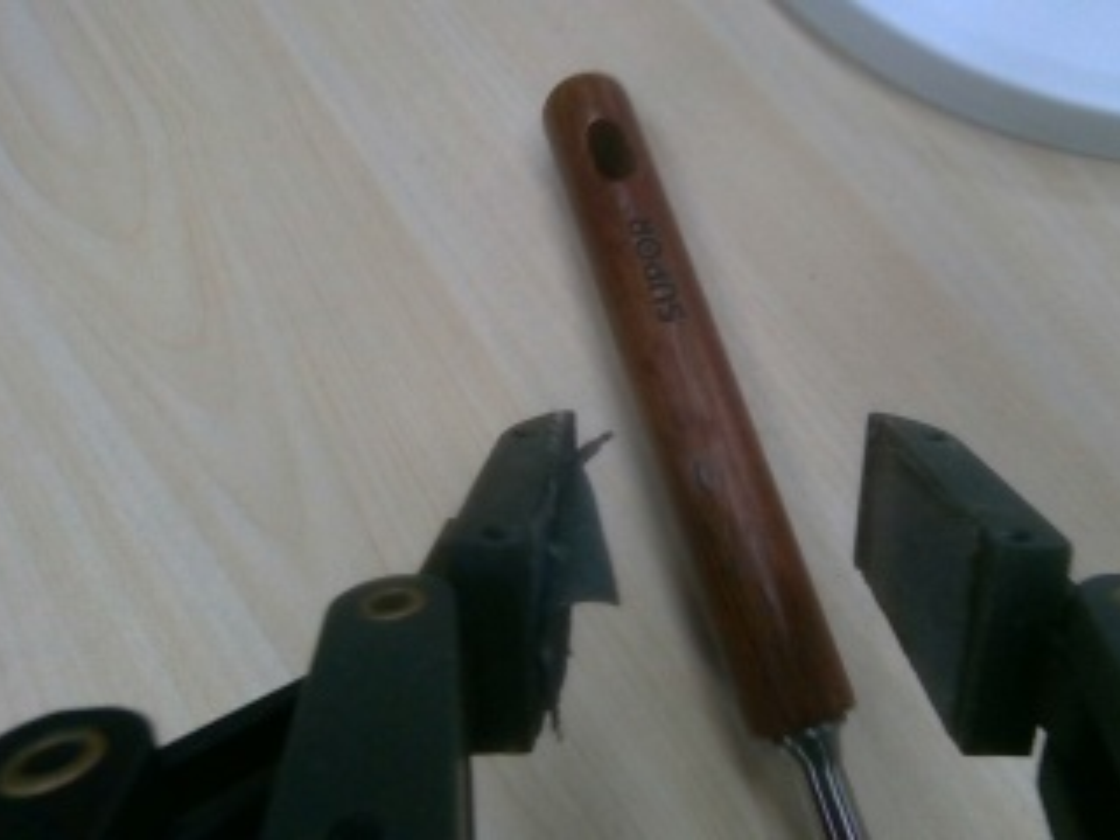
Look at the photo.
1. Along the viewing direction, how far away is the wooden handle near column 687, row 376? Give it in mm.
about 130 mm
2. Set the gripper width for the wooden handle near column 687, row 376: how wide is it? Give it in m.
about 0.016 m
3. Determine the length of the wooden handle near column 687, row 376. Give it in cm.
about 12.3 cm
